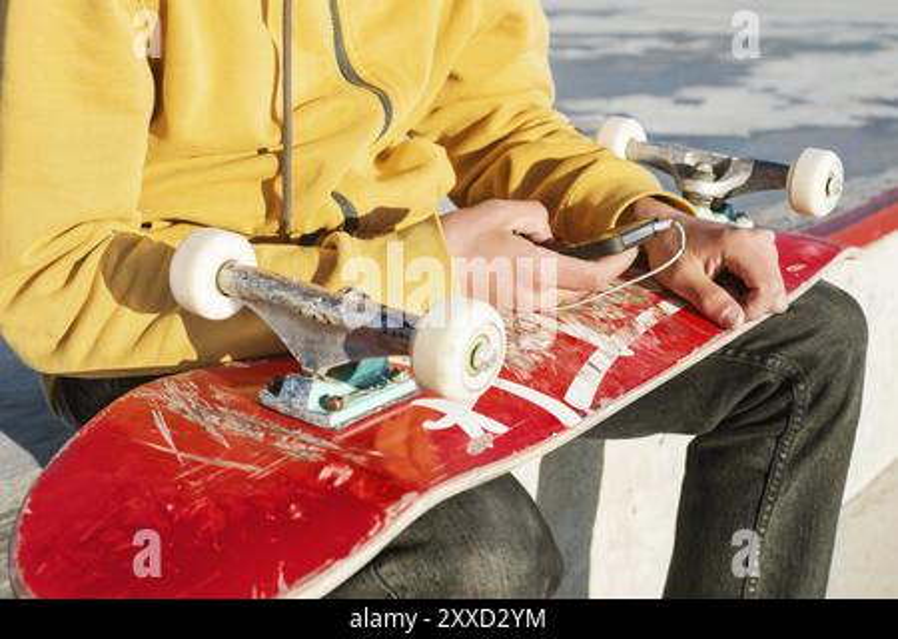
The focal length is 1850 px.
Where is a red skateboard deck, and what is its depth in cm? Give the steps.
Pixel: (328, 482)
Opposite edges: (16, 560), (843, 254)
Apparent size = sqrt((843 - 16)^2 + (560 - 254)^2) = 882 px
True size ≈ 58.1 cm
Depth = focal length * true size / apparent size = 1850 * 58.1 / 882 = 121.9 cm
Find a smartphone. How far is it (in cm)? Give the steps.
Pixel: (611, 240)
Opposite edges: (543, 246), (671, 224)
Apparent size = sqrt((671 - 543)^2 + (246 - 224)^2) = 130 px
True size ≈ 9.9 cm
Depth = focal length * true size / apparent size = 1850 * 9.9 / 130 = 140.9 cm
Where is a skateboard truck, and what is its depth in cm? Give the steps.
Pixel: (342, 334)
Opposite edges: (170, 278), (489, 382)
Apparent size = sqrt((489 - 170)^2 + (382 - 278)^2) = 336 px
True size ≈ 21.8 cm
Depth = focal length * true size / apparent size = 1850 * 21.8 / 336 = 120.0 cm
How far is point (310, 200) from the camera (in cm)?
141.0
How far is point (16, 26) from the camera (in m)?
1.215
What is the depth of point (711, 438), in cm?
151.5
